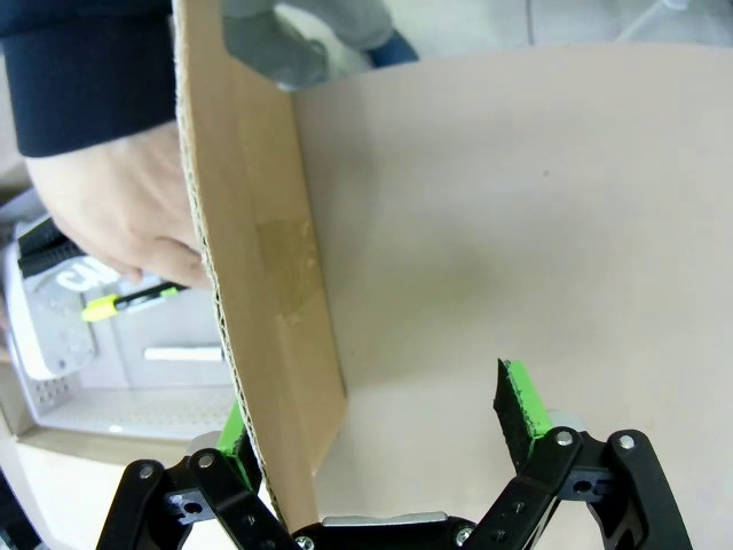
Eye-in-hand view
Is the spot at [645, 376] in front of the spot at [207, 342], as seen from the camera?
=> yes
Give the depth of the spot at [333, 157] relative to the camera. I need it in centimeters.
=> Roughly 29.9 cm from the viewpoint.
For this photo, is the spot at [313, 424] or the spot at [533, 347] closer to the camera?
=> That would be the spot at [313, 424].
